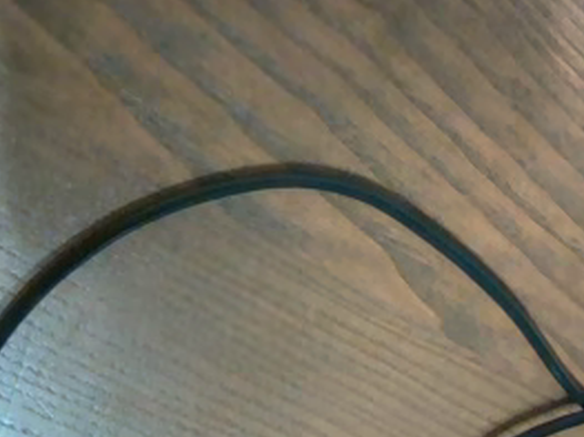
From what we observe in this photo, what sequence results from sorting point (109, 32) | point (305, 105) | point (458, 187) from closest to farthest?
point (109, 32), point (305, 105), point (458, 187)

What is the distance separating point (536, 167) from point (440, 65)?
0.161 feet

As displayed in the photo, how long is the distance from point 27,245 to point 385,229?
0.101 metres

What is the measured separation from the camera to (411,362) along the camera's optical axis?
0.230 meters

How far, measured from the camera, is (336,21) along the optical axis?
0.199 m

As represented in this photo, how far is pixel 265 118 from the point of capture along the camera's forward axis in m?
0.198

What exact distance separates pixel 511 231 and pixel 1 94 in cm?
15.7

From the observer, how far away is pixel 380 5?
20.3 cm

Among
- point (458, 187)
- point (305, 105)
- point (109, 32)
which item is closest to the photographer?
point (109, 32)

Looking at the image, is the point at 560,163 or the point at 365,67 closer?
the point at 365,67

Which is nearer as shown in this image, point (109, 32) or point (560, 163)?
point (109, 32)

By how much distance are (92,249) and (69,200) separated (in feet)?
0.046

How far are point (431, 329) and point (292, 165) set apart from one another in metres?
0.073

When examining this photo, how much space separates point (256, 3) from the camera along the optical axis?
191 mm

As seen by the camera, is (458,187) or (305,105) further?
(458,187)

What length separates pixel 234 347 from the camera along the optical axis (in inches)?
8.21

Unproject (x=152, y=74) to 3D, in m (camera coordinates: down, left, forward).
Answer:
(-0.037, 0.036, 0.186)

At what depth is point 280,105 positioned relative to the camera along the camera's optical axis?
0.199m

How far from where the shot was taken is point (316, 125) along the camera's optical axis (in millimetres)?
203

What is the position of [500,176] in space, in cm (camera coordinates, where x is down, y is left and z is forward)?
(-1.4, -6.6, 22.8)

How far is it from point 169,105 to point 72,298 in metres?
0.057

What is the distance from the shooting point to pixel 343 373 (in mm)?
222

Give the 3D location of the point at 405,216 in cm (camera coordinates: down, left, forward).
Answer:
(-0.1, -3.4, 21.9)
